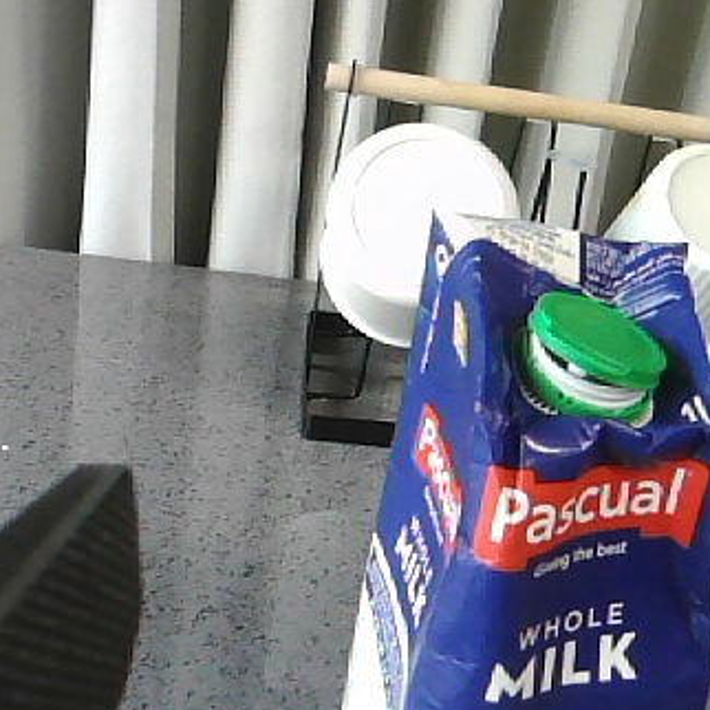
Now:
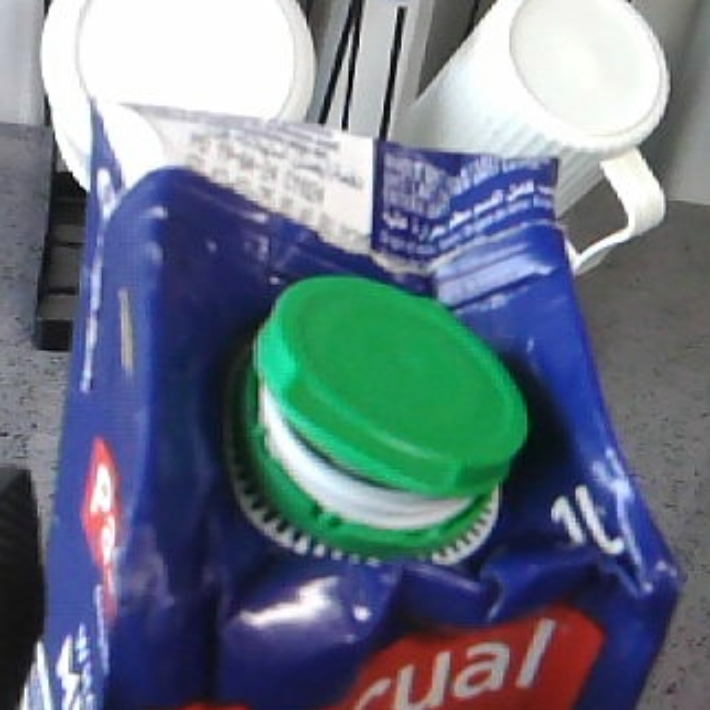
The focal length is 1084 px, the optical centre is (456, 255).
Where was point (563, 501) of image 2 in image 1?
[687, 404]
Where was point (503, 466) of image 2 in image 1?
[653, 376]
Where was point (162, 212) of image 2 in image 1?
[478, 258]
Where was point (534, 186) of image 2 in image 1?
[672, 255]
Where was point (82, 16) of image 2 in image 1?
[357, 184]
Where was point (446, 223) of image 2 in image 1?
[621, 279]
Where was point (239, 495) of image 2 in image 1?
[522, 391]
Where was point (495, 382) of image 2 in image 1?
[650, 343]
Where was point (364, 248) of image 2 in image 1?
[577, 286]
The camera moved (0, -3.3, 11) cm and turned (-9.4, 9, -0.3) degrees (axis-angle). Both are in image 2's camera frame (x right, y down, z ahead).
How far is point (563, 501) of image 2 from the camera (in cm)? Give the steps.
Same point in image 1: (687, 404)
Lens distortion: small
Without the rotation = (687, 404) rotated by (9.4, -9, 0.3) degrees = (511, 224)
Disparity in y = 224 - 501 = -277 px
Pixels from centre = 224 - 255 = -31 px
Depth = (focal length * move down - pixels from centre * move ahead) / disparity = (1084 * (-3.3) - (-31) * 11) / (-277) = (-3577.2 - (-341)) / (-277) = -3236.2 / (-277) = 11.7 cm
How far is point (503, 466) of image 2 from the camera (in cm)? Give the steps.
Same point in image 1: (653, 376)
Lens distortion: small
Without the rotation = (653, 376) rotated by (9.4, -9, 0.3) degrees = (480, 197)
Disparity in y = 197 - 466 = -269 px
Pixels from centre = 197 - 255 = -58 px
Depth = (focal length * move down - pixels from centre * move ahead) / disparity = (1084 * (-3.3) - (-58) * 11) / (-269) = (-3577.2 - (-638)) / (-269) = -2939.2 / (-269) = 10.9 cm
